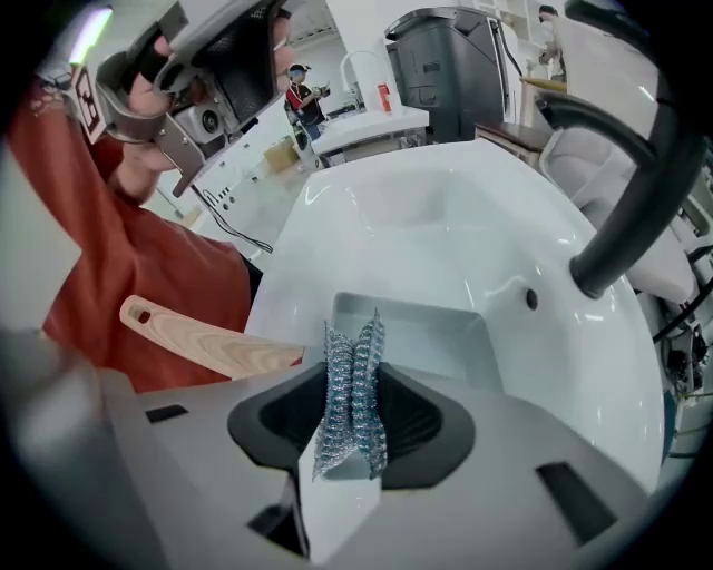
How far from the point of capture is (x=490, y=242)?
18.8 centimetres

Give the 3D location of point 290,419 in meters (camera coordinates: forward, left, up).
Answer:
(0.062, 0.031, -0.062)

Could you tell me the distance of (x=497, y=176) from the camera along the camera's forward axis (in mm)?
184

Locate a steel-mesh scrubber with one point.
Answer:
(358, 384)

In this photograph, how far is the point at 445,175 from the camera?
0.237 m

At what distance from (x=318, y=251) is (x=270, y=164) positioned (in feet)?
11.762

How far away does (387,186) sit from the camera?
0.885 ft

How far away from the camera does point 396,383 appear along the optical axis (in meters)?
0.073

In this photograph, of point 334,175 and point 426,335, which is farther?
point 334,175

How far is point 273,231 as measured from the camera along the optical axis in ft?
5.339

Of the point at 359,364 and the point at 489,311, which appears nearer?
the point at 359,364

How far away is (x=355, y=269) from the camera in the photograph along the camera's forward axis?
271 mm

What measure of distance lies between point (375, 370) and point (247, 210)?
2.664 meters

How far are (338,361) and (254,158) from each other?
3.967 metres

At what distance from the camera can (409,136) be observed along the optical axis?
1.744 feet

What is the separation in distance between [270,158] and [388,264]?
3.612 meters

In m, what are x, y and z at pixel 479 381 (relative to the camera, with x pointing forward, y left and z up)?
(0.159, -0.146, -0.116)

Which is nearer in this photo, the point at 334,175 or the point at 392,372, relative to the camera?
the point at 392,372
